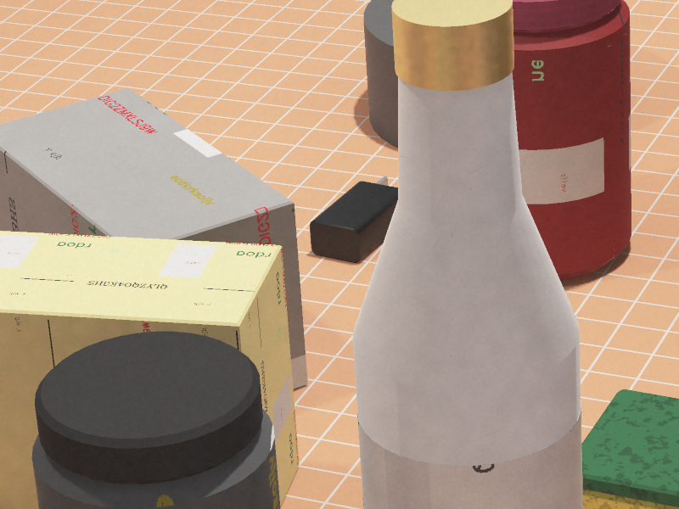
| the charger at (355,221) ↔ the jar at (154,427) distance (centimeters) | 31.1 |
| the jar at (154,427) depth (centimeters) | 70.7 |
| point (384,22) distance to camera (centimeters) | 110.6 |
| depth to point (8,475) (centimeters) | 83.6 |
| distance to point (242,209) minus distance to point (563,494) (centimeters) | 21.6 |
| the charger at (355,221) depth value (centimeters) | 100.6 |
